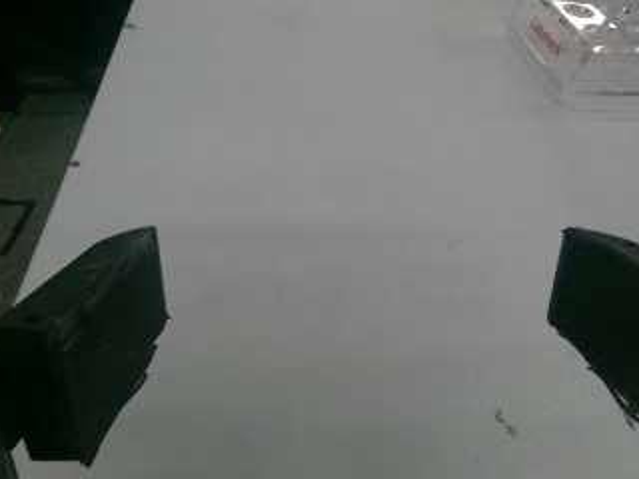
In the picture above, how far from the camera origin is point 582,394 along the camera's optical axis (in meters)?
0.138

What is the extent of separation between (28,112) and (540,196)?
1432 mm

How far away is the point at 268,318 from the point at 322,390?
0.030 metres

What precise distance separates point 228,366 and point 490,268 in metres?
0.103

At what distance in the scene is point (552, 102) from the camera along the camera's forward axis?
24.4cm

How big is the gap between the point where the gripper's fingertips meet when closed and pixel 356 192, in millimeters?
78

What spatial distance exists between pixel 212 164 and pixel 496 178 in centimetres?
12.8

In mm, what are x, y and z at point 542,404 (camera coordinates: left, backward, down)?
(-69, -135, 51)

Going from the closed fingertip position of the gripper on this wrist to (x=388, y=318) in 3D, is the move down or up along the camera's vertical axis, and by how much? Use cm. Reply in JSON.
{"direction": "down", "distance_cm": 2.5}

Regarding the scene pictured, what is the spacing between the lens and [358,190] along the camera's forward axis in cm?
18.7

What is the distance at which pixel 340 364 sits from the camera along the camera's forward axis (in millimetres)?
137

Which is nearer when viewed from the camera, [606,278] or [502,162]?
[606,278]

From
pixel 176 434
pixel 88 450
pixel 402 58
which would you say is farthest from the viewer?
pixel 402 58

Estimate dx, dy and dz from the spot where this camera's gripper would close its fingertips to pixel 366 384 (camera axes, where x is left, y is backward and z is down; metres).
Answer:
(-0.007, -0.022, 0.042)

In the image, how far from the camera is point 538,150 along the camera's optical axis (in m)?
0.216

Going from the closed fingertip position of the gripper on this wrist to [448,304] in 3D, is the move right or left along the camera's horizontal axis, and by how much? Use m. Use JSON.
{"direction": "right", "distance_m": 0.038}

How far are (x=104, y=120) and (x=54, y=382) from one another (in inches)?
6.84

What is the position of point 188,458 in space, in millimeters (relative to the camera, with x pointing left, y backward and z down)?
(35, -116, 59)

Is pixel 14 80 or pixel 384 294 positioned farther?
pixel 14 80

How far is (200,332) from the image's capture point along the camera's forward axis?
139 millimetres

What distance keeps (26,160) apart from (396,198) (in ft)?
4.020

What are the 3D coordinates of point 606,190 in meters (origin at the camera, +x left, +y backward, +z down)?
(-0.132, -0.201, -0.023)

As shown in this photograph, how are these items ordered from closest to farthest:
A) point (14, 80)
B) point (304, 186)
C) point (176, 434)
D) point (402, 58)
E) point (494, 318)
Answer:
point (176, 434), point (494, 318), point (304, 186), point (402, 58), point (14, 80)

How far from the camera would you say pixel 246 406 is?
0.126 metres

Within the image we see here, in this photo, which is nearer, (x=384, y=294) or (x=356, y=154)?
(x=384, y=294)

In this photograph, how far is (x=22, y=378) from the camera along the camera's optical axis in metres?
0.060

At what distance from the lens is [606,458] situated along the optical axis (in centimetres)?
12.6
